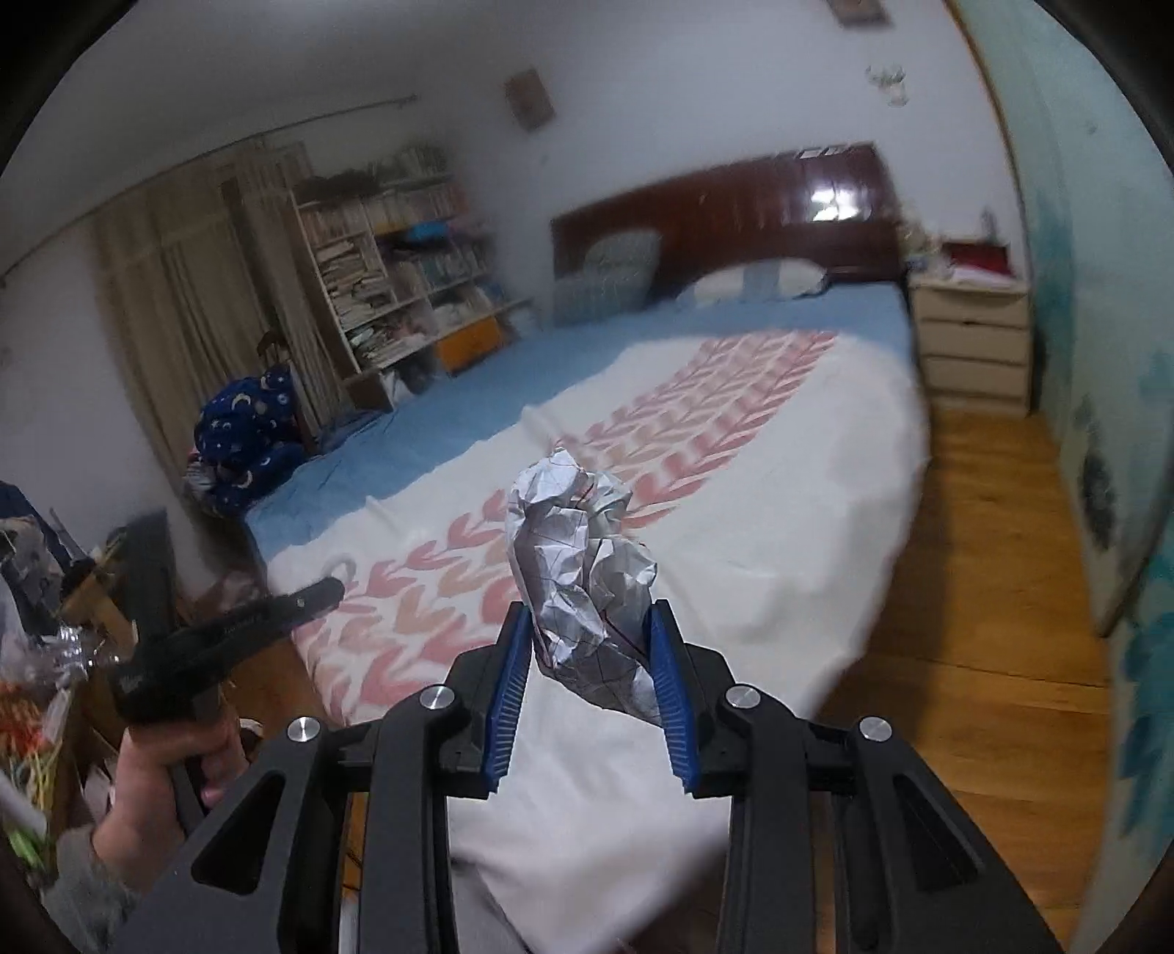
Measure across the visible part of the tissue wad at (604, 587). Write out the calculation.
True size: about 3.5 cm
Opposite edges: (529, 608), (655, 573)
Size in the image = sqrt((655 - 529)^2 + (608 - 573)^2) = 131 px
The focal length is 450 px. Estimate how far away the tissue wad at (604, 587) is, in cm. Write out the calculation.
Depth = focal length * true size / size in the image = 450 * 3.5 / 131 = 12.0 cm
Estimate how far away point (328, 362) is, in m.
2.149
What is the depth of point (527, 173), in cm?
218.6
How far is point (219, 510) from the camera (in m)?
1.534
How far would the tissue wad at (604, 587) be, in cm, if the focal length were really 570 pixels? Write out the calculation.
Depth = focal length * true size / size in the image = 570 * 3.5 / 131 = 15.2 cm
